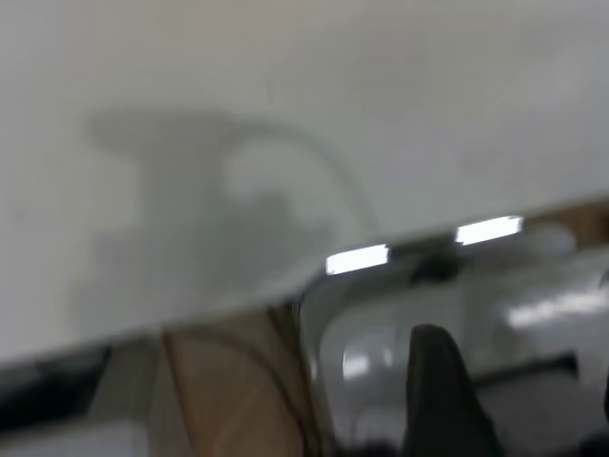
The camera depth at the surface at (414, 145) is 41.7 cm.
The surface at (493, 150) and the surface at (414, 145) are 6.1 cm apart.
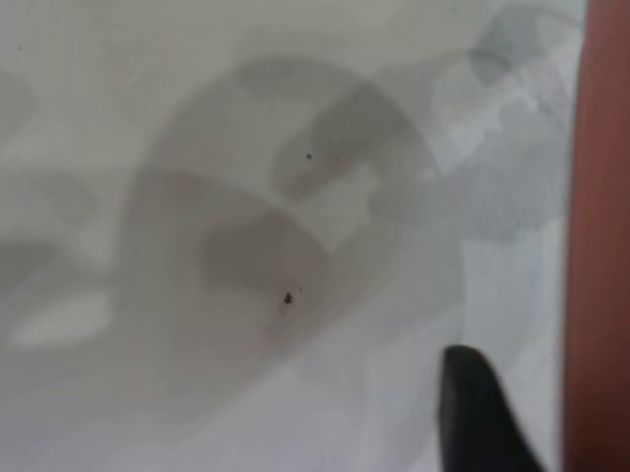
The camera depth at the surface at (269, 367) is 27.4 cm.
The surface at (73, 71) and the surface at (92, 39) are 1.5 cm apart.
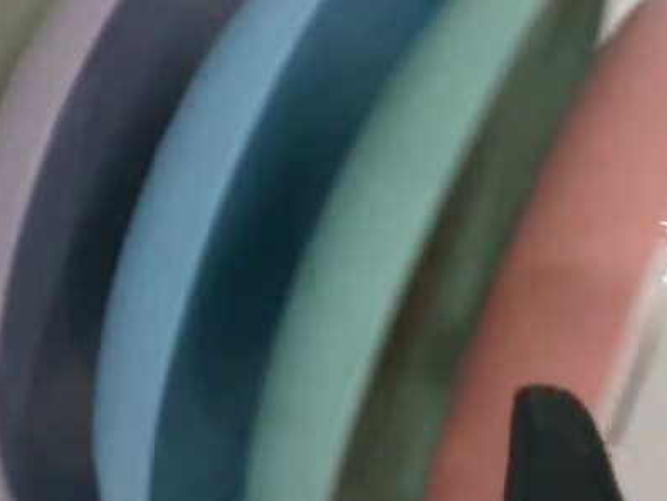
The camera depth at the surface at (647, 165) is 17.1 cm.
The surface at (624, 251) and the surface at (617, 242) are 0.2 cm apart.
